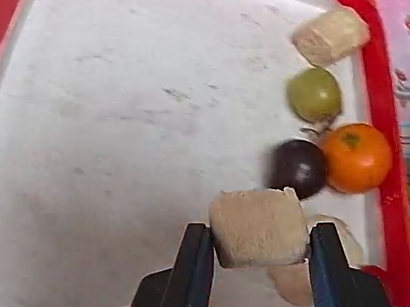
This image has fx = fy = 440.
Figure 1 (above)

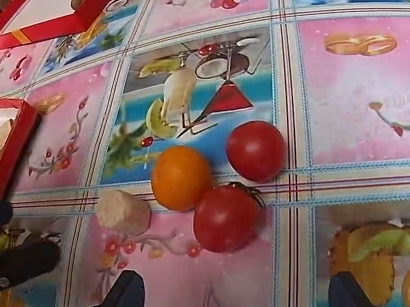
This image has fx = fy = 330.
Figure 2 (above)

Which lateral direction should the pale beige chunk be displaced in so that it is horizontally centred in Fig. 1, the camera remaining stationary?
Left.
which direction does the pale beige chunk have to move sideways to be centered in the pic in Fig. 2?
Right.
